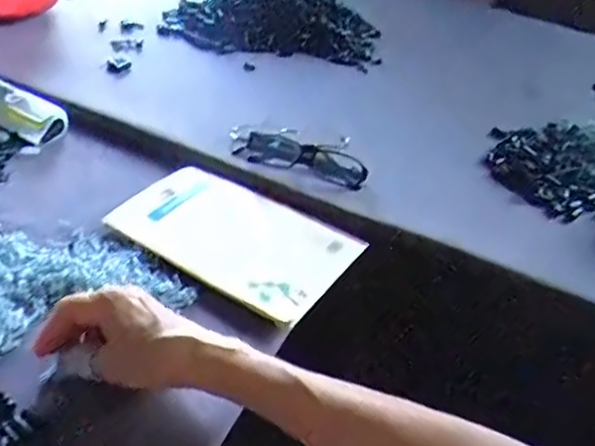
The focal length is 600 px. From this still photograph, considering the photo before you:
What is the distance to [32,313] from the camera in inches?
17.92

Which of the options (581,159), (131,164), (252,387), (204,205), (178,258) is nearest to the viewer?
(252,387)

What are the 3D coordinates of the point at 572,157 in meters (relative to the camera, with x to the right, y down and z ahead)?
(0.328, -0.079, 0.731)

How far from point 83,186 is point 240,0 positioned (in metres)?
0.503

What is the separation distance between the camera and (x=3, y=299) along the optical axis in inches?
17.90

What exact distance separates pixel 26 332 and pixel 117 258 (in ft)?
0.319

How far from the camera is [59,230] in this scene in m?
0.530

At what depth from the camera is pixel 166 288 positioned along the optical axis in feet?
1.618

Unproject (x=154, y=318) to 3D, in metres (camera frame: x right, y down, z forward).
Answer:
(-0.094, 0.063, 0.386)

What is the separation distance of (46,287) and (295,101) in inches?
20.67

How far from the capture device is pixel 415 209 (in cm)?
159.5

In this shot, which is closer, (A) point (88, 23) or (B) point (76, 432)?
(B) point (76, 432)

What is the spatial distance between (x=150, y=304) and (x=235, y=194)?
0.228 metres

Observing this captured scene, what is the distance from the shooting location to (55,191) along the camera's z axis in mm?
595

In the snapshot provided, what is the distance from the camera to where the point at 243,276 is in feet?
1.677

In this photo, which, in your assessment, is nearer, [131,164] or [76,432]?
[76,432]

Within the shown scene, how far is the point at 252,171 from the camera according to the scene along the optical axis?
0.650 meters

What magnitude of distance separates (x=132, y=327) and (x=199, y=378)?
0.055 meters

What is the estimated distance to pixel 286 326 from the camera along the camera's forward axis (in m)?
0.474

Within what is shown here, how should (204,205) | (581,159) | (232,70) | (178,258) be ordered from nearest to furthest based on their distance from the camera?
1. (178,258)
2. (204,205)
3. (581,159)
4. (232,70)

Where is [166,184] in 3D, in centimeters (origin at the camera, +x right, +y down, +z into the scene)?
(-13.1, -3.8, 58.8)

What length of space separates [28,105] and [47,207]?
16.8 centimetres

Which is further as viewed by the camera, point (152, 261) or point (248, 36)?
point (248, 36)
